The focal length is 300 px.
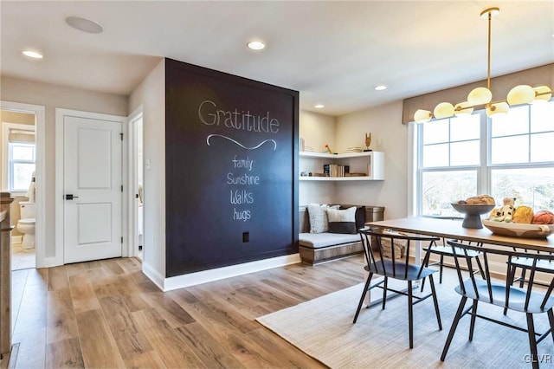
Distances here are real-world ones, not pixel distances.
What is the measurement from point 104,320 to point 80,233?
228 cm

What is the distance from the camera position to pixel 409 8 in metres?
2.21

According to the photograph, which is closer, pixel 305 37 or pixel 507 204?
pixel 507 204

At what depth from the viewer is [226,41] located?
2.74 meters

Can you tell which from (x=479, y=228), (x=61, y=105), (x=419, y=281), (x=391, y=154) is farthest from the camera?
(x=391, y=154)

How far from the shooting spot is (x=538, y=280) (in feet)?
11.1

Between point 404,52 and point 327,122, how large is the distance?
274 centimetres

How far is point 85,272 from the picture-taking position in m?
3.73

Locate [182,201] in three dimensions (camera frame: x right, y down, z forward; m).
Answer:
(-1.02, 0.18, 3.23)

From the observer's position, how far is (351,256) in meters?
4.48

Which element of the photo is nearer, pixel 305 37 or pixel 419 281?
pixel 305 37

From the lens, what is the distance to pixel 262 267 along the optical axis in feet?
12.6

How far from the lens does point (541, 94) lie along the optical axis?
6.76 feet

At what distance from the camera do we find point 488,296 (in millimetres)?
1778

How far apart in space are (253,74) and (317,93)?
1.16 meters

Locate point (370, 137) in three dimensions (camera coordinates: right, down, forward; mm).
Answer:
(1584, -803, 5113)

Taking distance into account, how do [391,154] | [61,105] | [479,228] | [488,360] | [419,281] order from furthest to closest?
[391,154] → [61,105] → [419,281] → [479,228] → [488,360]

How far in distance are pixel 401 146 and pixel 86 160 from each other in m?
4.69

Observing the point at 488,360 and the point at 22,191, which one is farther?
the point at 22,191

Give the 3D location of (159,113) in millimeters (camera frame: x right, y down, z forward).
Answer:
(-1263, -769, 3232)

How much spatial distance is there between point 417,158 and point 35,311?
194 inches

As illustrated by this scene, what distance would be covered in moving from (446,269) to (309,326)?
2.51m

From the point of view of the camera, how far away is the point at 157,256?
10.9ft
